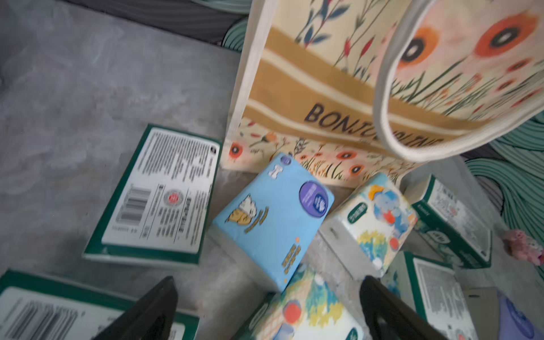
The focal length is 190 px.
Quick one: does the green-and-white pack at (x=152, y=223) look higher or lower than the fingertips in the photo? The green-and-white pack at (x=152, y=223) is higher in the photo.
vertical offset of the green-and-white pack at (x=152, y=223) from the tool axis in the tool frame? The gripper should go 2.8 cm down.
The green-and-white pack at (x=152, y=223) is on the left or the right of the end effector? Left for the green-and-white pack at (x=152, y=223).
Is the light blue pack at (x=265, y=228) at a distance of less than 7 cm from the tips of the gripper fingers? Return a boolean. false
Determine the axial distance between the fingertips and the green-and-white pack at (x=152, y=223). I'd say 7.3 cm.
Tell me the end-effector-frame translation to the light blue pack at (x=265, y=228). Go 0.3 cm left, 5.7 cm down and 9.9 cm forward.
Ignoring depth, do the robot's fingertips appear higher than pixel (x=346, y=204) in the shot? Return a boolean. False.
